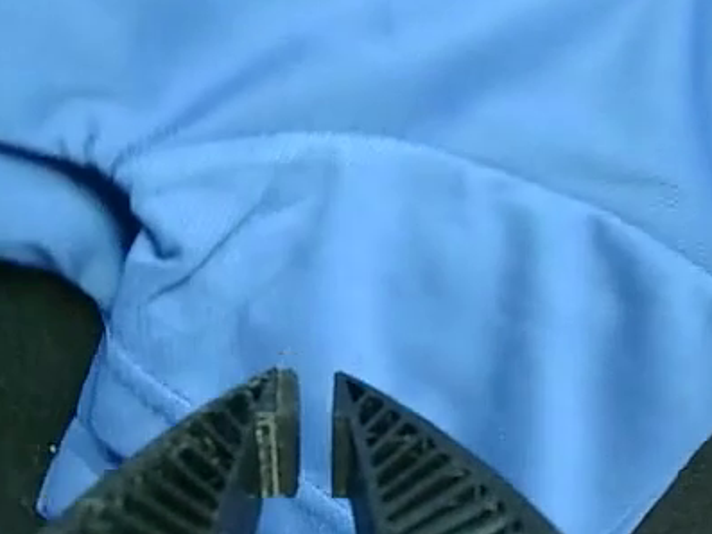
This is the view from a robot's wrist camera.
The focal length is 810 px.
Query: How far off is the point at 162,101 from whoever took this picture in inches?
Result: 6.2 in
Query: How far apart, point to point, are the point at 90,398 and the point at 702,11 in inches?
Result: 5.9 in
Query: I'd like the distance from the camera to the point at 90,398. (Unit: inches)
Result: 6.6 in
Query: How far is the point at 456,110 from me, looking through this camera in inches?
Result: 6.5 in
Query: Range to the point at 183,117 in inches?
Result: 6.2 in
